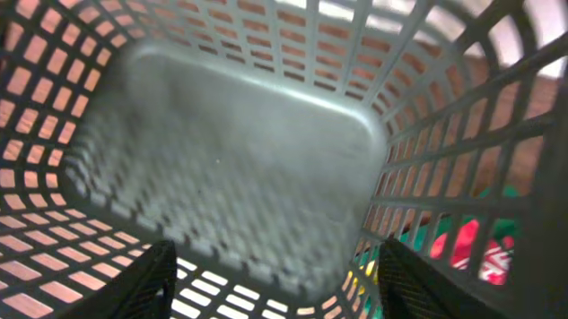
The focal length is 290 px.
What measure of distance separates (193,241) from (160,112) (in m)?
0.16

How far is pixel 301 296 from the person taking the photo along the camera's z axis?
12.23 inches

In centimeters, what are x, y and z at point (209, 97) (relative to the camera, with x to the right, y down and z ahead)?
(-9.0, -7.6, 35.2)

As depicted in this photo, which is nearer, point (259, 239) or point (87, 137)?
point (259, 239)

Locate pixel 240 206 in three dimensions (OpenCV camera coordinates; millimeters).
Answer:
(-49, 53, 328)

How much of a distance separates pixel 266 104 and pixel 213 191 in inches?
4.66

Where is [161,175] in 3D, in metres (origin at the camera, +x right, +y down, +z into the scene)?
(-0.146, 0.019, 0.345)

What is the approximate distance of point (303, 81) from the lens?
33.2 cm

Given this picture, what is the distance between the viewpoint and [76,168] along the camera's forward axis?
0.36 metres

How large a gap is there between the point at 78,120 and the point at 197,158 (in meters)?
0.17

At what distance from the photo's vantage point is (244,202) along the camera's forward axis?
328 mm

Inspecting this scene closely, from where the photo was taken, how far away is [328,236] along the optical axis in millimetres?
316

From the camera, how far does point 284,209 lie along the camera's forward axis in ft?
1.06

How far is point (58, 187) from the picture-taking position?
0.35 metres

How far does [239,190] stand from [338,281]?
0.15 meters

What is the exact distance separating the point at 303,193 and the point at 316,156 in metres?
0.04

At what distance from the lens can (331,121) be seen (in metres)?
0.33

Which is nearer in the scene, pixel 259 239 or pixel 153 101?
pixel 259 239

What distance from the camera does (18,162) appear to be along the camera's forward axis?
1.070 feet

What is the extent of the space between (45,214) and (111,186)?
0.07 m
